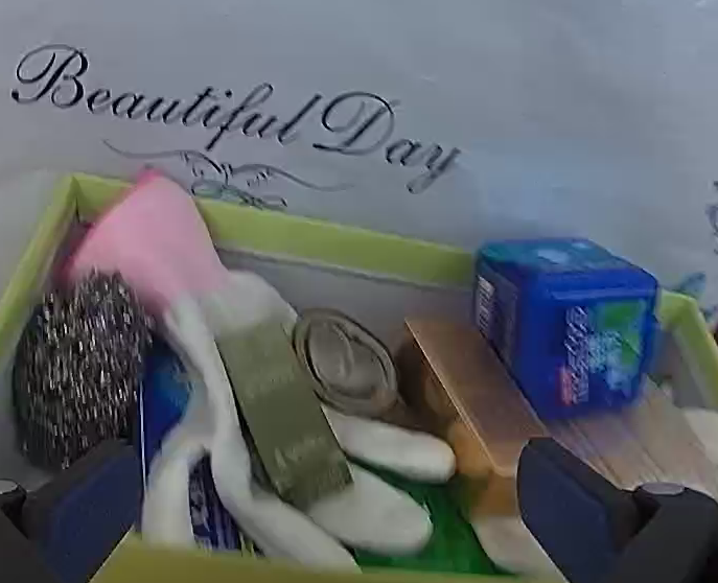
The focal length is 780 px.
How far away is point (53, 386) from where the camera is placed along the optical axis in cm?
22.7

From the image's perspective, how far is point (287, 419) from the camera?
227mm

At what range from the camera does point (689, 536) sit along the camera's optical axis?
0.289 feet

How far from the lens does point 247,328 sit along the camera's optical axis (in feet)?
0.828

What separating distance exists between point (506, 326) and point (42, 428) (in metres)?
0.163

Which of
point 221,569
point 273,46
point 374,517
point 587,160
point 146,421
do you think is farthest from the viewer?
point 587,160

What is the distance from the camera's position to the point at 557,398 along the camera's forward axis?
0.873 ft

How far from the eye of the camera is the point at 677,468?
0.819 ft

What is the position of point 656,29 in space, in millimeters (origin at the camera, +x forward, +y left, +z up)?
(263, -112, 96)

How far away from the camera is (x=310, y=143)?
28.5cm

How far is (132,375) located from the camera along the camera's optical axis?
0.769 ft

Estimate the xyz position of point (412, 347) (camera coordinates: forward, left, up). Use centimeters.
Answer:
(28.0, -1.9, -2.0)

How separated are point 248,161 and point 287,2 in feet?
0.210

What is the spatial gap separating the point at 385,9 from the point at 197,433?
0.506 ft

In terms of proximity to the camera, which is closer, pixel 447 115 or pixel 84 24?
pixel 84 24

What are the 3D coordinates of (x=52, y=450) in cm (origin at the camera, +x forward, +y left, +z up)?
(23.2, 9.8, -5.2)

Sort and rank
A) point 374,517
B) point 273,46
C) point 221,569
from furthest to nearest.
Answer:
1. point 273,46
2. point 374,517
3. point 221,569

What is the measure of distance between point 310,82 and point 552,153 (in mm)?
97

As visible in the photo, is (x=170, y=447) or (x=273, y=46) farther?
(x=273, y=46)

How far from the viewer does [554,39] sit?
0.869 feet

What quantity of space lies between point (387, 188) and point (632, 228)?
0.351ft

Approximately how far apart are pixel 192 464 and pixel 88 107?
0.141 meters

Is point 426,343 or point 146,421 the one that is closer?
point 146,421
